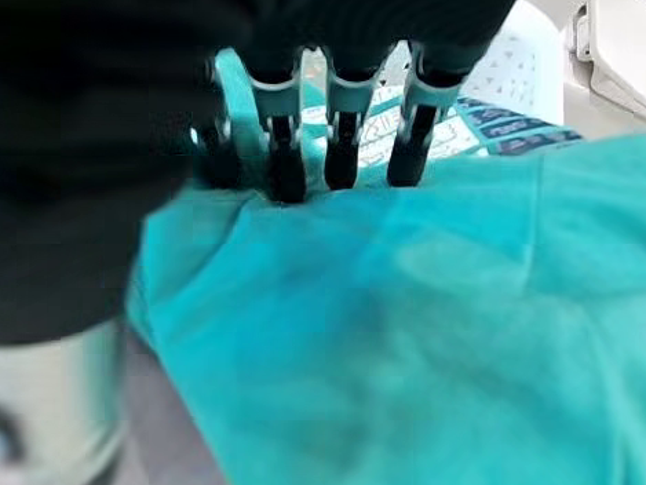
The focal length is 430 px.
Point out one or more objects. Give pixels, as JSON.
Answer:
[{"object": "teal garment", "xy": [435, 347]}]

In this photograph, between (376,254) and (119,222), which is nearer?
(119,222)

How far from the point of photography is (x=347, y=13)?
0.067 m

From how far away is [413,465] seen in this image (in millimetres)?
97

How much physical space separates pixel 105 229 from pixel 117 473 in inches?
2.66

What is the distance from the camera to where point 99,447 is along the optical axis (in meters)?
0.091

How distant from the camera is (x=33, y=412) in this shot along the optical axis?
3.13 inches

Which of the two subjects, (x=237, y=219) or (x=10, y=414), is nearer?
(x=10, y=414)

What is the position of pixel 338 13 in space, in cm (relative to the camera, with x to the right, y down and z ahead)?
(0.2, -3.5, 6.7)

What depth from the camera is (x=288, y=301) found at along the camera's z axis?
4.33 inches

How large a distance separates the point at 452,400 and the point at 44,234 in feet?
0.300

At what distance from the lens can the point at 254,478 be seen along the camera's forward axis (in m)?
0.093

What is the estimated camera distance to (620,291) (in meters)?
0.121

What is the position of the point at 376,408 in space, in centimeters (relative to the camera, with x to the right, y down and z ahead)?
(1.2, 3.8, 10.1)

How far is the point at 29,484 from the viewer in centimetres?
9.3

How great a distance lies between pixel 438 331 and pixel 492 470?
0.106 ft

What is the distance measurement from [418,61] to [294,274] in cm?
5.7

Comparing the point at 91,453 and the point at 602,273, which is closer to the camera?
the point at 91,453
